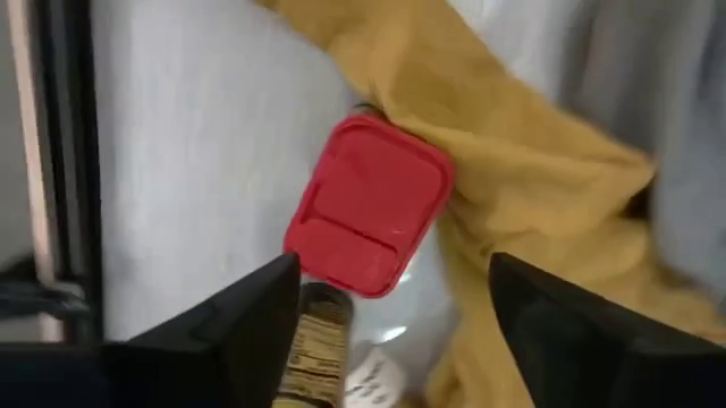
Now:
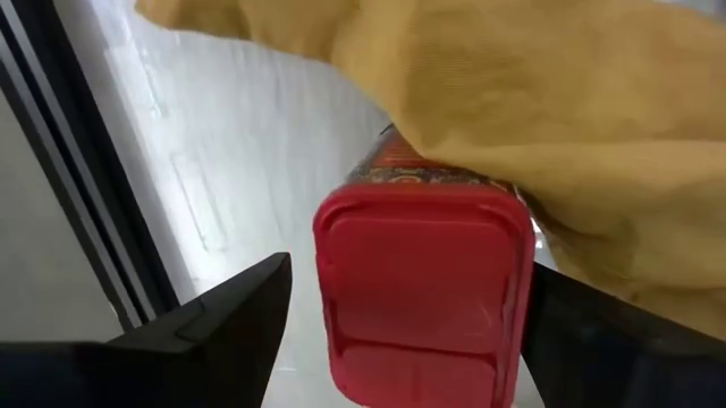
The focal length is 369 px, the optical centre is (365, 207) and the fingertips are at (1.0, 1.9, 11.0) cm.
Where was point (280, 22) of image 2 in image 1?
[301, 8]
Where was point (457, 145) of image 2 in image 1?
[416, 121]
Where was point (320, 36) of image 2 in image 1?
[329, 30]
